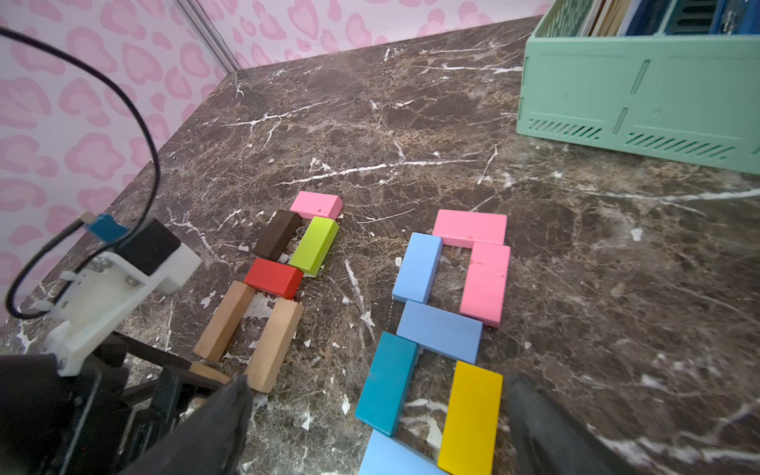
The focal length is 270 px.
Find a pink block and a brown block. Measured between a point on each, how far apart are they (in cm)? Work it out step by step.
Pink block: pixel (481, 305), depth ≈ 20.3 cm
Brown block: pixel (267, 358), depth ≈ 23.9 cm
Difference in the image plane ≈ 18.6 cm
Depth difference = 23.9 − 20.3 = 3.6 cm
Straight-line distance = √(difference in the image plane² + depth difference²) = √(18.6² + 3.6²) = 18.9 cm
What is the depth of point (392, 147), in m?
0.35
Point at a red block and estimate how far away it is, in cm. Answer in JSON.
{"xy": [273, 278], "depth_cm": 28.3}
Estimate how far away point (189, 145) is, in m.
0.56
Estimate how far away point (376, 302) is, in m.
0.25
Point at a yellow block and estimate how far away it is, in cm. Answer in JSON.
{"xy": [468, 444], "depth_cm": 16.5}
